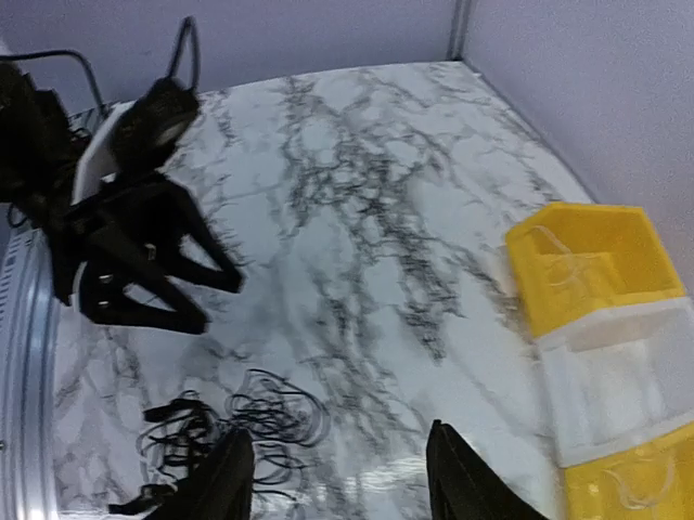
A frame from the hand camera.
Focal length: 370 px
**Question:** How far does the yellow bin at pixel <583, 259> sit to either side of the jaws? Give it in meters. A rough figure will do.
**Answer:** 0.29 right

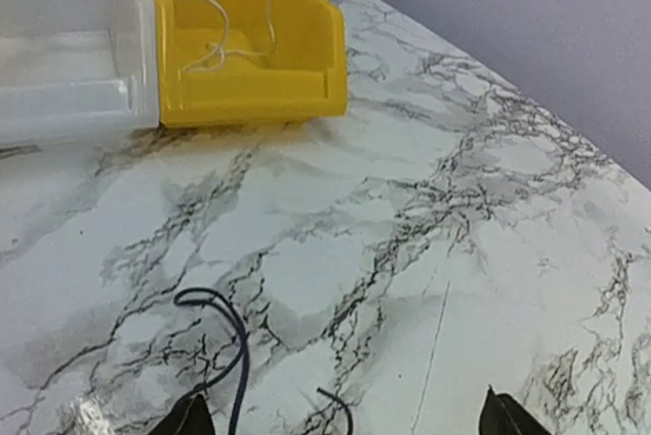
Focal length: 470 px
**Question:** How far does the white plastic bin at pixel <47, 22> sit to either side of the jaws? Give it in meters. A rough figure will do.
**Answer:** 0.24 left

